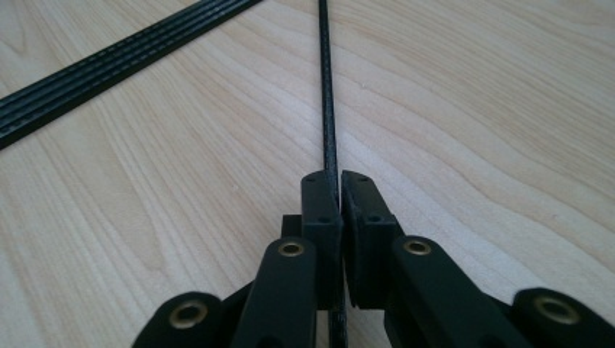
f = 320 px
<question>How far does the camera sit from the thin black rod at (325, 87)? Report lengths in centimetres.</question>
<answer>14.4 cm</answer>
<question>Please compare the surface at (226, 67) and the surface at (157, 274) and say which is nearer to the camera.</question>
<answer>the surface at (157, 274)</answer>
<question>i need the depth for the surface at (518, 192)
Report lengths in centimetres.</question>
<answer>12.1 cm</answer>
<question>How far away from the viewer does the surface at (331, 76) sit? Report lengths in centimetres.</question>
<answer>14.9 cm</answer>
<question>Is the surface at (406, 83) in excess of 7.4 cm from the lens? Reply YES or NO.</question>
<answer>YES</answer>
